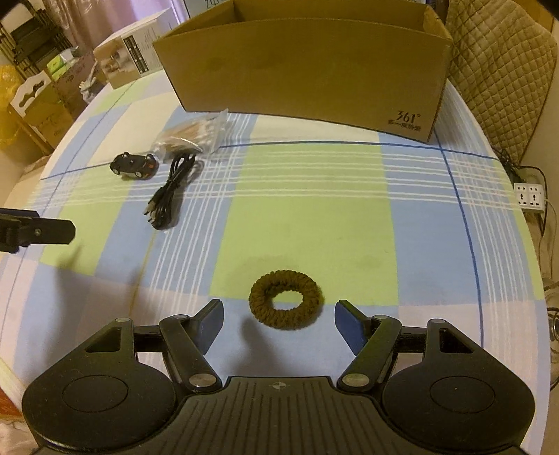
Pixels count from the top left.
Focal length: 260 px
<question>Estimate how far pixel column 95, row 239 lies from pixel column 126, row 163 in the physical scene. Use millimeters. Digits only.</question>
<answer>104</answer>
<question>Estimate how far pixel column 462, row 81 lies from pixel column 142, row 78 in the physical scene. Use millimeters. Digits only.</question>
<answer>776</answer>
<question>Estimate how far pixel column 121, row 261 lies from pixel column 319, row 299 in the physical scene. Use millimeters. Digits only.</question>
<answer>199</answer>
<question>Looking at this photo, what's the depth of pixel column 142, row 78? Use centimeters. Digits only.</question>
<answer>46.6</answer>
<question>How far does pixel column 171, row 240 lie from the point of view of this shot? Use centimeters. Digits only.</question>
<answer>23.7</answer>
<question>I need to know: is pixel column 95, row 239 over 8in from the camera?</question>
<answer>yes</answer>
